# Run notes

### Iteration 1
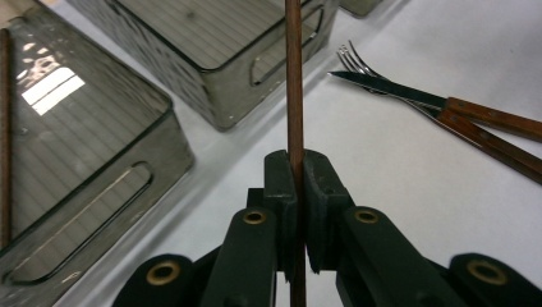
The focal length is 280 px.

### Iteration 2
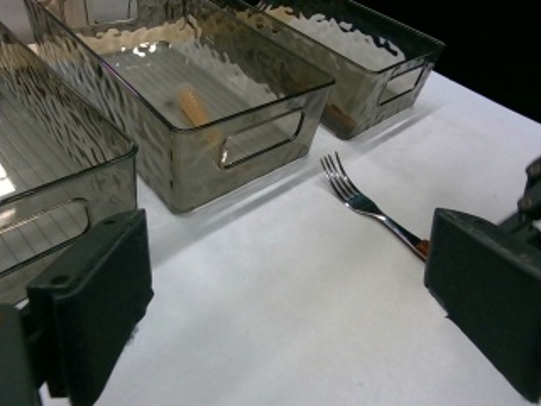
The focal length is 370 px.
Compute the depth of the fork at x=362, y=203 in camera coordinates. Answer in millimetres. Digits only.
312
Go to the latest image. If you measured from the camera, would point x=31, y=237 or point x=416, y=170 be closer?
point x=31, y=237
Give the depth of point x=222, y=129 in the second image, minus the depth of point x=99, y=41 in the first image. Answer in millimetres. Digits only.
-36
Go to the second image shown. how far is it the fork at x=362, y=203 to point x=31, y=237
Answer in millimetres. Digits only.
245
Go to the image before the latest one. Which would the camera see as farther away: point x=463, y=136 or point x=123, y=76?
point x=463, y=136
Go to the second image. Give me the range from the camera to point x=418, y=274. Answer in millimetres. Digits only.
273
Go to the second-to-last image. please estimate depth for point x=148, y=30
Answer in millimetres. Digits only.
180
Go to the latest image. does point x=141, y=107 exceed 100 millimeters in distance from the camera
Yes.
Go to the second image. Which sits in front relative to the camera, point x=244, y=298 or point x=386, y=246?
point x=244, y=298
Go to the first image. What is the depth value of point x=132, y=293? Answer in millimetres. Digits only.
52
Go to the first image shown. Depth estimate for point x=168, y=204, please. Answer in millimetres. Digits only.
207
